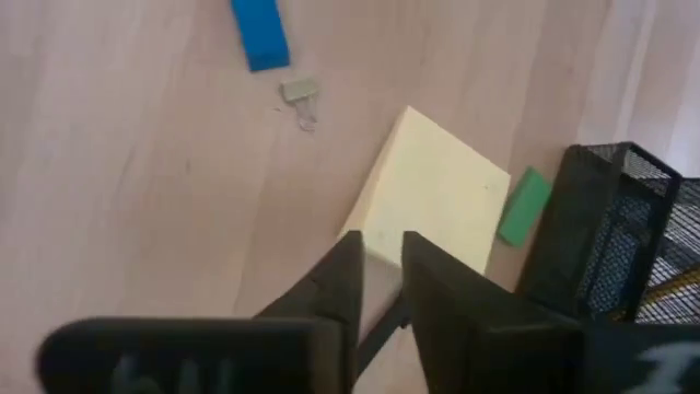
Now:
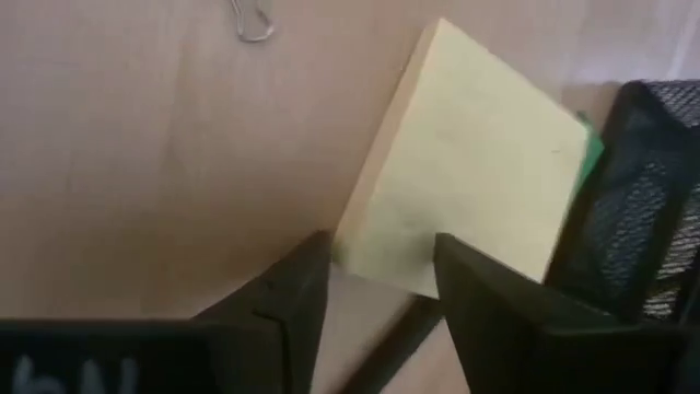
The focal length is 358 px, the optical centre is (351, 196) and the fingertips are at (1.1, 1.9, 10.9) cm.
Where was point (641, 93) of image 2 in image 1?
[580, 153]
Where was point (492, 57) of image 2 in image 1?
[440, 129]
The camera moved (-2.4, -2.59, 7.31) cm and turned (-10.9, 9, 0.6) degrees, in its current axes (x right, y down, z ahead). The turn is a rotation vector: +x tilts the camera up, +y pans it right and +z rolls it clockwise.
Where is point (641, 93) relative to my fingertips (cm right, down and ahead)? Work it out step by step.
Match in image 1: (580, 153)
Lens distortion: small
With the camera's turn undone = (580, 153) rotated by (10.9, -9, -0.6) degrees = (514, 86)
Disparity in x = 514 - 641 = -127 px
Pixels from centre = 514 - 351 = 163 px
Depth = (focal length * move right - pixels from centre * move ahead) / disparity = (358 * (-2.4) - 163 * 7.31) / (-127) = (-859.2 - 1191.53) / (-127) = -2050.73 / (-127) = 16.1 cm
Right of the camera ~ 13.2 cm
Down from the camera ~ -4.7 cm
Offset = (right, down, depth) - fingertips = (13.2, -4.7, 16.1) - (1.1, 1.9, 10.9) = (12.1, -6.6, 5.2) cm
If I closed now, would that point be between the fingertips? no
